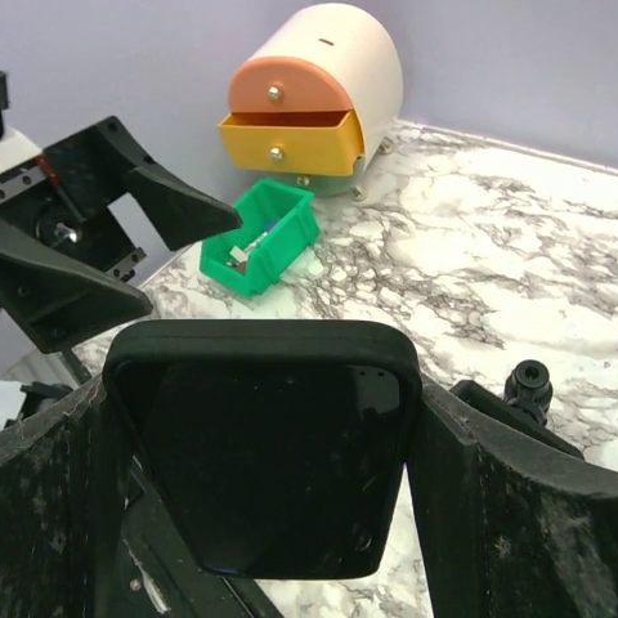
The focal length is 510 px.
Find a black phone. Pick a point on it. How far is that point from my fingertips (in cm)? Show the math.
Where the fingertips would meet: at (268, 379), depth ≈ 14.9 cm
Black phone: at (268, 424), depth ≈ 12.7 cm
Forward = object depth − fingertip depth = 12.7 − 14.9 = -2.2 cm
Right of the fingertips ≈ 0.1 cm
Down from the fingertips ≈ 0.9 cm
Distance = √(forward² + right² + down²) = √((-2.2)² + 0.1² + 0.9²) = 2.4 cm
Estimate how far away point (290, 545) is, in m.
0.17
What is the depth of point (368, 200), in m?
0.83
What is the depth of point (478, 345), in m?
0.60
